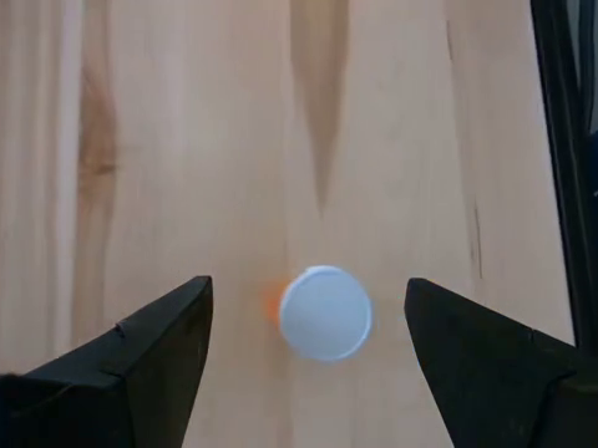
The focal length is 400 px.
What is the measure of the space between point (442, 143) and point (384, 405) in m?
0.124

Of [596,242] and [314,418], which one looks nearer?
[314,418]

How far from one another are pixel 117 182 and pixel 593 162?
0.233 meters

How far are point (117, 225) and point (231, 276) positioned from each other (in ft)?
0.168

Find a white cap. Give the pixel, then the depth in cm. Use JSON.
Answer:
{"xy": [324, 312], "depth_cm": 11.5}

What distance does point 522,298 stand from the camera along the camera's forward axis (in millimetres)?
196

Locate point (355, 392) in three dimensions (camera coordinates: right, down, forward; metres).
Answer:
(0.024, 0.072, 0.173)

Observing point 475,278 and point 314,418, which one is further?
point 475,278

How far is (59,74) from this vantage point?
0.549 feet

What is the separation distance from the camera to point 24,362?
5.84 inches

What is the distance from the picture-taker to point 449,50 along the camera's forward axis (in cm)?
20.9

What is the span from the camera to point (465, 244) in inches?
7.64

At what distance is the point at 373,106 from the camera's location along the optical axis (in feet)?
0.640

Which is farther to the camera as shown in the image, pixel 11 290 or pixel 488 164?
pixel 488 164

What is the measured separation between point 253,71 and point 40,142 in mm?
97

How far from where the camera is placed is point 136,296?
160mm

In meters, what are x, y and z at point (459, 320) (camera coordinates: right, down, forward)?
(0.032, 0.020, 0.083)

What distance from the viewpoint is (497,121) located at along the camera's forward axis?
0.208 meters
